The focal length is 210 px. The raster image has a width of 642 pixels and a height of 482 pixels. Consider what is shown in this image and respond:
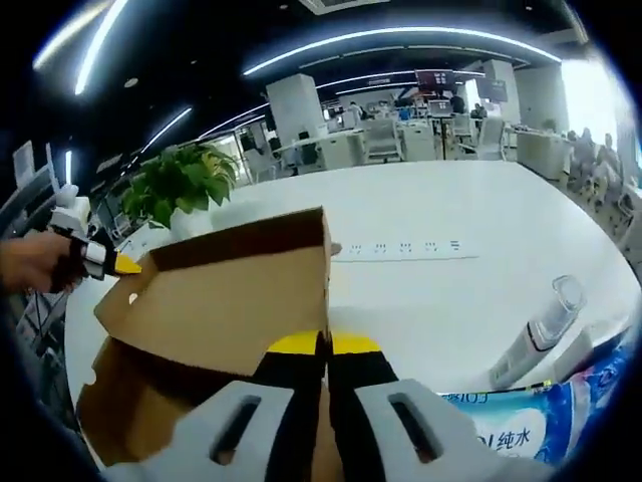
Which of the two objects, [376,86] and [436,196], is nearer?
[436,196]

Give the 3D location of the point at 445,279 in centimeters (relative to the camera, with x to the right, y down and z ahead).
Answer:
(16.5, 5.6, 24.4)

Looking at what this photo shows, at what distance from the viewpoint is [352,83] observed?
4.672 m

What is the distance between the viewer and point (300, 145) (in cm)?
324.4

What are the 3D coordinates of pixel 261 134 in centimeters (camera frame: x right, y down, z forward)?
(-167.6, -285.7, 517.8)

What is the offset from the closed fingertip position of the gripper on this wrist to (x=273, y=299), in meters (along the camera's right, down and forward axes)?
(-0.054, 0.000, 0.050)

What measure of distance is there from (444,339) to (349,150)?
9.798 feet

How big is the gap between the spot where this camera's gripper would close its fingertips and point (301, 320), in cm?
3.8

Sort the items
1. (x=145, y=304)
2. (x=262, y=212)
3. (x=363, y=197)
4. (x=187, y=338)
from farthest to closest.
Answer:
1. (x=262, y=212)
2. (x=363, y=197)
3. (x=145, y=304)
4. (x=187, y=338)

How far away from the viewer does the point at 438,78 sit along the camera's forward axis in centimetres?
199.2

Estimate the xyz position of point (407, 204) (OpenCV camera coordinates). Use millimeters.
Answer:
(198, -77, 457)

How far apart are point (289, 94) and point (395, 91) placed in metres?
2.907

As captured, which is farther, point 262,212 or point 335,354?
point 262,212

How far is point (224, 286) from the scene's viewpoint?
0.681 feet

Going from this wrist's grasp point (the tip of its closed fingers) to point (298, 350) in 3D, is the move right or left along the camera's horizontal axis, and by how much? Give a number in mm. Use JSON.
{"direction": "left", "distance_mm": 22}

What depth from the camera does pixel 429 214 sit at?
396mm

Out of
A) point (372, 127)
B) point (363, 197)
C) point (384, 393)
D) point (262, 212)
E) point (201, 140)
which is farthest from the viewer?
point (201, 140)

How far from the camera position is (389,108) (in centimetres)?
484.6

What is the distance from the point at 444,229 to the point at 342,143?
277.3 cm

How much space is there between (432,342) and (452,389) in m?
0.058

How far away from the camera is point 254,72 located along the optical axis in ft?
11.483

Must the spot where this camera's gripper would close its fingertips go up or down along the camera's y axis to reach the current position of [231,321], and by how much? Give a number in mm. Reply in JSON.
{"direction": "down", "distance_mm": 20}

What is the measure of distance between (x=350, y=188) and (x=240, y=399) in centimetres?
63.5

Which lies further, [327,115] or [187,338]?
[327,115]

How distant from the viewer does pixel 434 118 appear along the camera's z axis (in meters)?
2.510

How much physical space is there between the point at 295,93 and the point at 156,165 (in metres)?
5.493

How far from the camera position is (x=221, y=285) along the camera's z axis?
0.690 feet
